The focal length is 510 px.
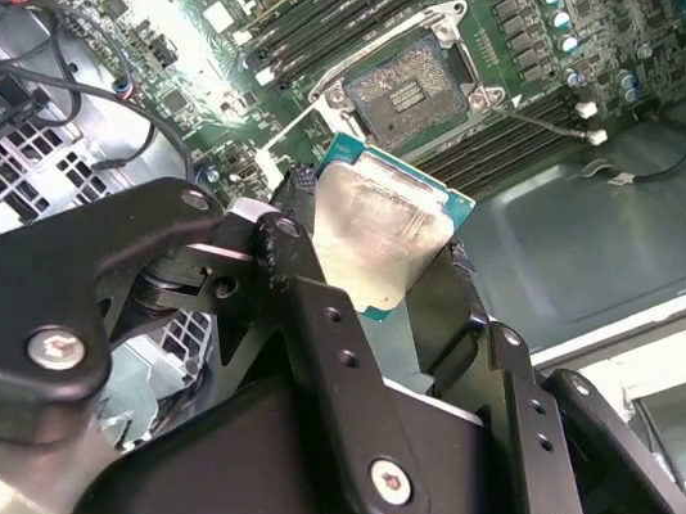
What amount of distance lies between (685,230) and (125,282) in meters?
0.26

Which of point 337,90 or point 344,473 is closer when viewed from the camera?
point 344,473

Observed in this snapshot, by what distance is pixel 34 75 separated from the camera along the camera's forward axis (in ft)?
0.93

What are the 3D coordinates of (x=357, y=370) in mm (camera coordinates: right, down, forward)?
(2, 17, 77)

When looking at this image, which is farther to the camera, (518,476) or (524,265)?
(524,265)

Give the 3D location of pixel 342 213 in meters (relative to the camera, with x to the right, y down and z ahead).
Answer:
(0.000, -0.012, 0.143)

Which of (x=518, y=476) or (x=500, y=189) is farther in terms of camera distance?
(x=500, y=189)

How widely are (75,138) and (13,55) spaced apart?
0.06 meters

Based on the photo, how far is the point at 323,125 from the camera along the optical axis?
0.32 metres

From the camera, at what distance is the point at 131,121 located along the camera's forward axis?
1.091 feet

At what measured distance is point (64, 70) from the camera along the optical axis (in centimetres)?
29.3

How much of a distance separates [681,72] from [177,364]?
358 mm

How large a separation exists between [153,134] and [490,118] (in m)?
0.22

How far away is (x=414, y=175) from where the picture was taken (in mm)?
141

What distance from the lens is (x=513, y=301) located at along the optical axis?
0.27 m

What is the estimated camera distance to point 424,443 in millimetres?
80

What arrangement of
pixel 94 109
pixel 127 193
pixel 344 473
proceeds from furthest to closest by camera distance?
1. pixel 94 109
2. pixel 127 193
3. pixel 344 473

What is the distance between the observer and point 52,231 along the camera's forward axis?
76 mm

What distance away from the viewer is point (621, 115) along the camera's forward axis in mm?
314

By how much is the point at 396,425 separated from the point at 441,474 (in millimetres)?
13

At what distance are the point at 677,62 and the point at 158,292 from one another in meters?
0.33

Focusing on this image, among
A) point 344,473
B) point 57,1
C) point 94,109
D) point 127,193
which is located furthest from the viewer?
point 94,109

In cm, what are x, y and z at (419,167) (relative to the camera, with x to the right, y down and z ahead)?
(5.0, -5.8, 33.3)
